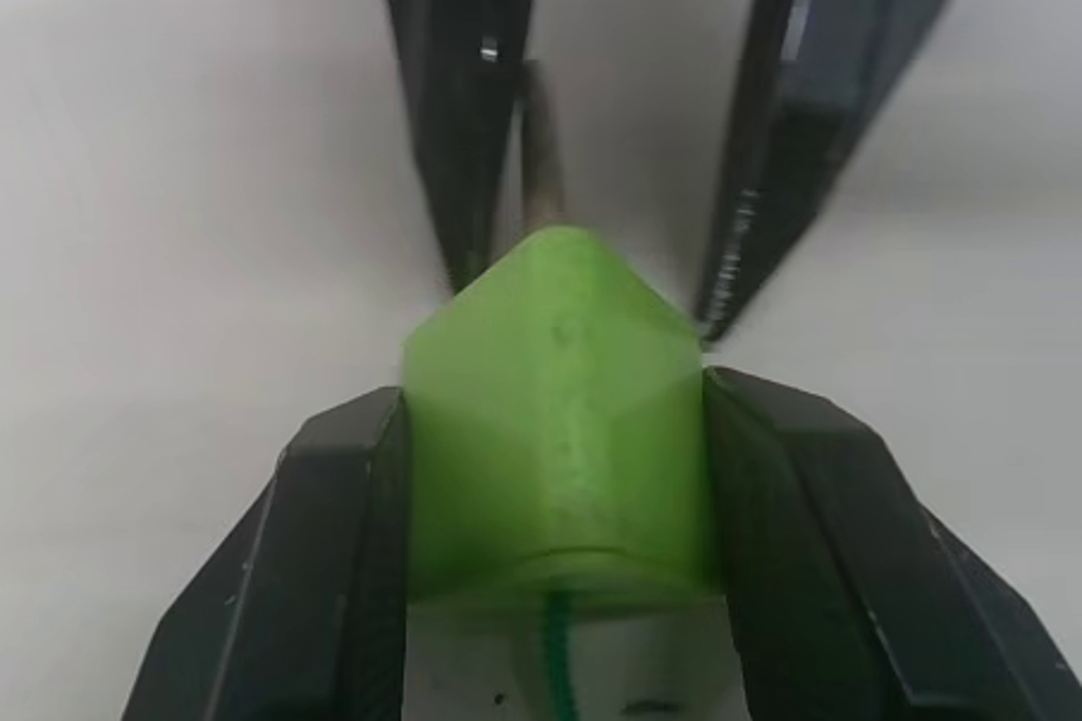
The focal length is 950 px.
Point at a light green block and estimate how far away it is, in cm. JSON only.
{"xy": [557, 426], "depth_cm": 7.7}
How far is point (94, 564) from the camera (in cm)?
9.3
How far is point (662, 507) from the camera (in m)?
0.080
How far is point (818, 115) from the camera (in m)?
0.088
